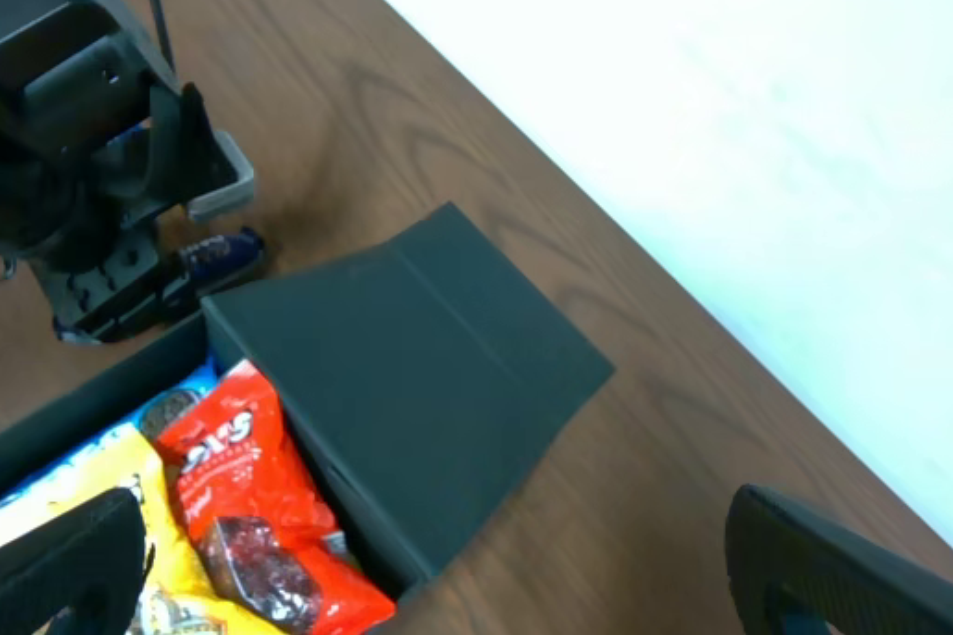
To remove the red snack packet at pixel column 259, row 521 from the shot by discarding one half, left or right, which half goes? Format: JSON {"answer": "left"}
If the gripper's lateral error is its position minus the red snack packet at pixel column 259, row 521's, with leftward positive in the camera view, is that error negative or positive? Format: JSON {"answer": "negative"}
